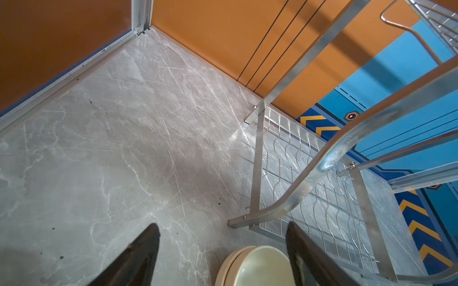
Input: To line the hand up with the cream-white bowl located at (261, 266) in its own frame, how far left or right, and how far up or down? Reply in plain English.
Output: You'd move 5.5 centimetres right and 17.1 centimetres down.
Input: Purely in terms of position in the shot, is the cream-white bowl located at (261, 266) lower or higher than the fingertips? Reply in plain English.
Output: In the shot, the cream-white bowl located at (261, 266) appears lower than the fingertips.
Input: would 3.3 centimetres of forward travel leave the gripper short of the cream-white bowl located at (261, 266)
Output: yes
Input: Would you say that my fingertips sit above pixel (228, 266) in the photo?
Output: Yes.
